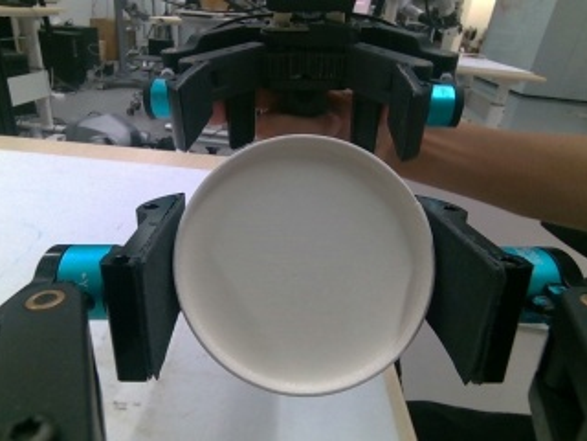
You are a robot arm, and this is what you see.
Tell me how far into the scene the point at <573, 184> sits, measured from the camera.
Answer: 30.4 centimeters
How far off is the point at <485, 302> from whoever took this picture?
Answer: 6.9 centimeters
Could you estimate how far the point at <180, 327> is from the camera?
Answer: 28.4 centimeters
Next, the distance between the point at <485, 302> and the point at <573, 184>.
Answer: 29.4 centimeters
